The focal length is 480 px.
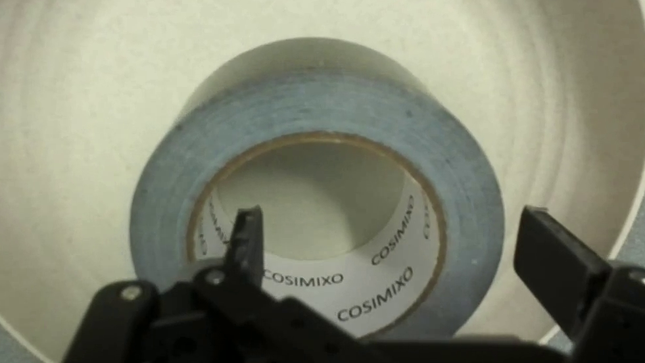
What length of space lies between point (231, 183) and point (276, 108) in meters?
0.071

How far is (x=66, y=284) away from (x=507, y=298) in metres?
0.188

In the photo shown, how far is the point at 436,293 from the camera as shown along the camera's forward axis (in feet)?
0.510

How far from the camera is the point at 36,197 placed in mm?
186

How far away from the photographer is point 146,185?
137mm

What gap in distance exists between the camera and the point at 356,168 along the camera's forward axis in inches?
7.58

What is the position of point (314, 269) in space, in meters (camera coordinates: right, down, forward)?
(-0.004, 0.037, 0.205)

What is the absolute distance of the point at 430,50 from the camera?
0.585 ft

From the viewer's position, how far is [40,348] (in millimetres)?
189

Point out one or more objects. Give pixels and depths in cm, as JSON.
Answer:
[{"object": "plate", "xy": [30, 99], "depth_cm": 17.1}]

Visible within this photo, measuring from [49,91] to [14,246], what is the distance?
6.4cm

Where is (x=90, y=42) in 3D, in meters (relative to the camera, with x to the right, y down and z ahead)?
(-0.084, -0.050, 0.169)

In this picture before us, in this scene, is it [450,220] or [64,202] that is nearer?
[450,220]

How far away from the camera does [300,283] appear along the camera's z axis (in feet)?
0.653

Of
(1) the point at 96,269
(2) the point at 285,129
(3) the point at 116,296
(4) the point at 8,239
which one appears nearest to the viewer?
(3) the point at 116,296

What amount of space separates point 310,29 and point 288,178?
5.8 centimetres

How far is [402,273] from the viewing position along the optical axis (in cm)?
17.4

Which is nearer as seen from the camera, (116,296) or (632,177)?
(116,296)
